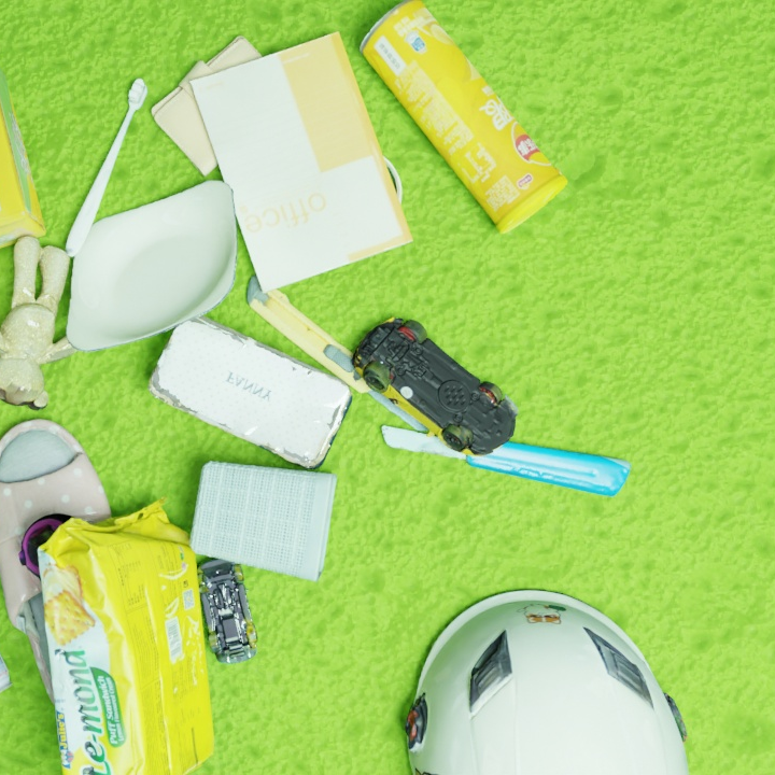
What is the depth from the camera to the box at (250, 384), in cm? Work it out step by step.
Opposite edges: (163, 350), (337, 430)
True span parallel to the image plane ≈ 16.9 cm
Span in pixels = √((337 − 163)² + (430 − 350)²) = 192 px
Focal length ≈ 990 px
Depth = focal length × true span / span in pixels = 990 × 16.9 / 192 = 87.1 cm
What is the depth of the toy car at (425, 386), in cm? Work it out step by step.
Opposite edges: (366, 333), (503, 444)
True span parallel to the image plane ≈ 15.5 cm
Span in pixels = √((503 − 366)² + (444 − 333)²) = 176 px
Depth = focal length × true span / span in pixels = 990 × 15.5 / 176 = 87.2 cm
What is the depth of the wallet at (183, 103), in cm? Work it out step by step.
Opposite edges: (172, 141), (260, 54)
True span parallel to the image plane ≈ 11.5 cm
Span in pixels = √((260 − 172)² + (141 − 54)²) = 124 px
Depth = focal length × true span / span in pixels = 990 × 11.5 / 124 = 91.8 cm
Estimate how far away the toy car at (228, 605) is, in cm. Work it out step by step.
Opposite edges: (214, 559), (238, 662)
True span parallel to the image plane ≈ 9.3 cm
Span in pixels = √((238 − 214)² + (662 − 559)²) = 106 px
Depth = focal length × true span / span in pixels = 990 × 9.3 / 106 = 86.9 cm
